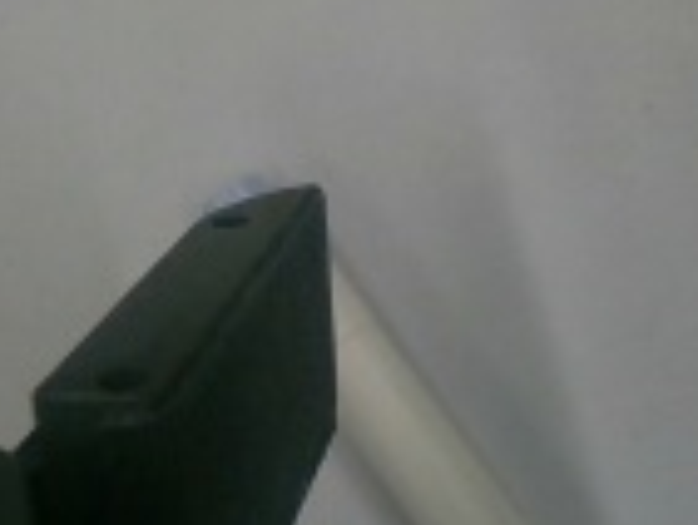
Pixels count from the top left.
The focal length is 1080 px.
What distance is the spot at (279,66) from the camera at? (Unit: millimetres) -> Depth: 173 mm.
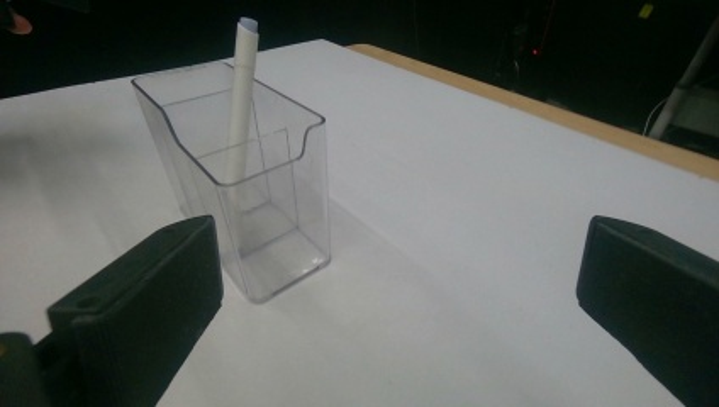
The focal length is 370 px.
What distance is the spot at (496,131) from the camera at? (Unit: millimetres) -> Depth: 409 mm.
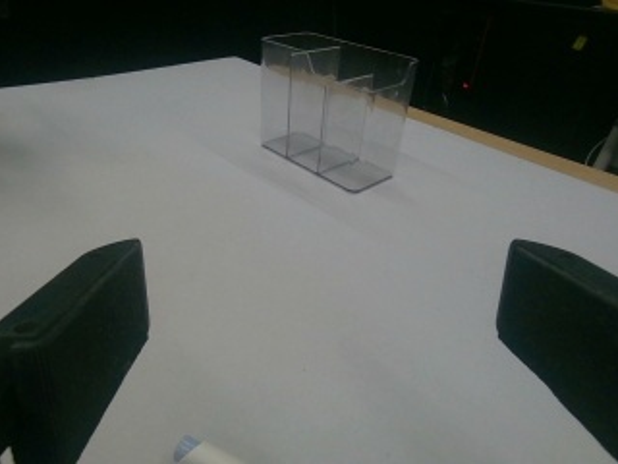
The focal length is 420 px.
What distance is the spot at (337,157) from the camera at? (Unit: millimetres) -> Depth: 354 mm.
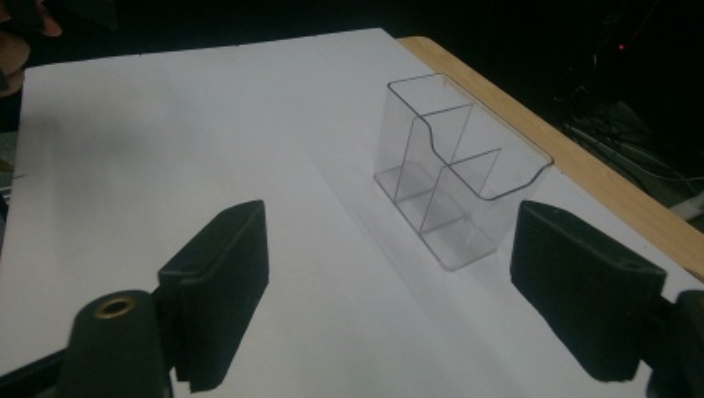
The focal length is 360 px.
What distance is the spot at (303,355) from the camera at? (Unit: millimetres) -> Depth: 237 mm.
